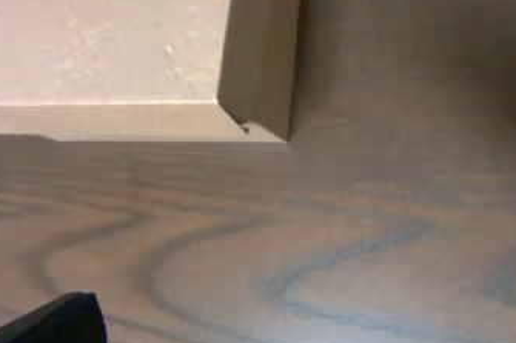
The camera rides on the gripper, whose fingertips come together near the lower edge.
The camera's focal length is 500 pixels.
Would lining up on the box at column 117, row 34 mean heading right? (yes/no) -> No
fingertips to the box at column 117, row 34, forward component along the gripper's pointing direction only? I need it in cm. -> 19.3
